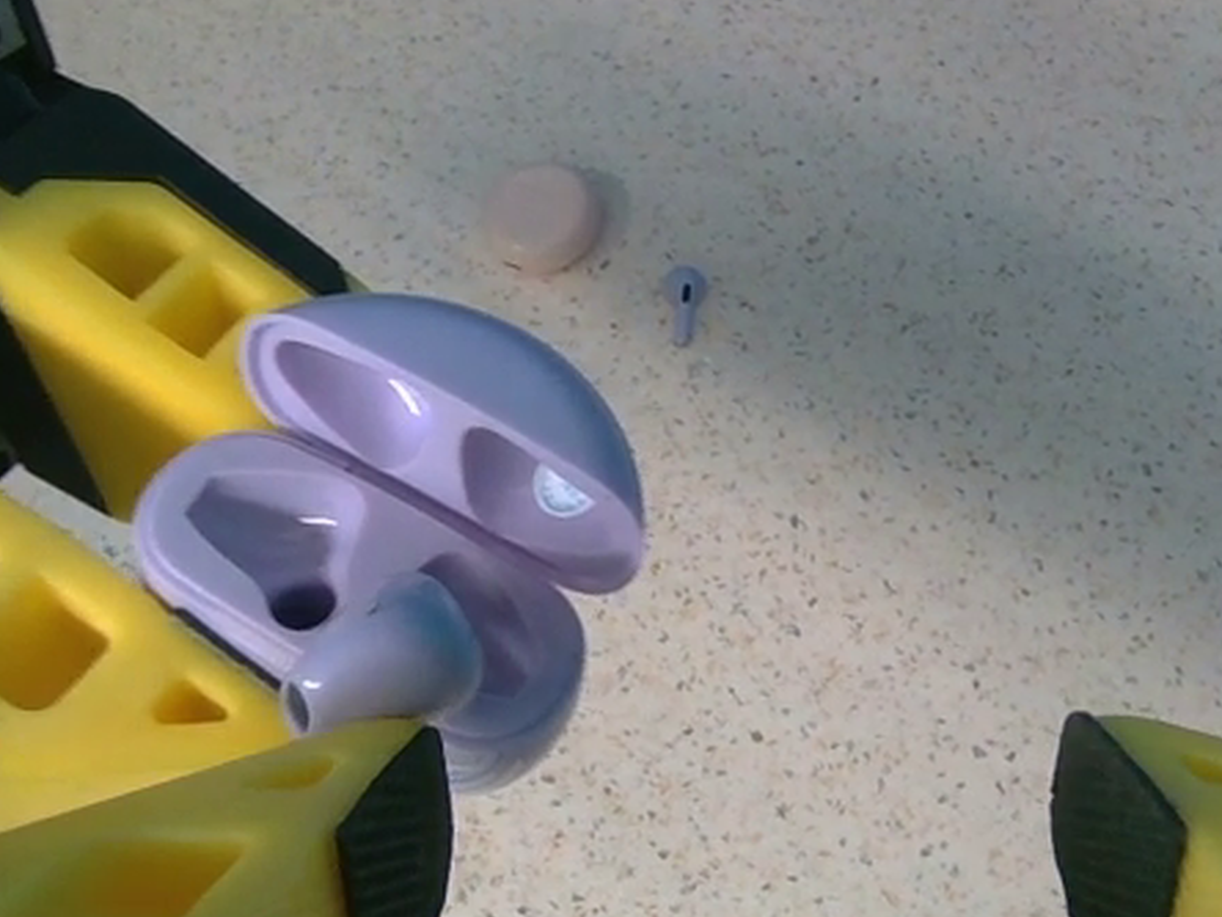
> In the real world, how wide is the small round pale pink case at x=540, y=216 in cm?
about 5.0 cm
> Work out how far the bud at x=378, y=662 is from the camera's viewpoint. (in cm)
about 9.1 cm
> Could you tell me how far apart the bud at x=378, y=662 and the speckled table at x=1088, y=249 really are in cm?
about 37.2 cm
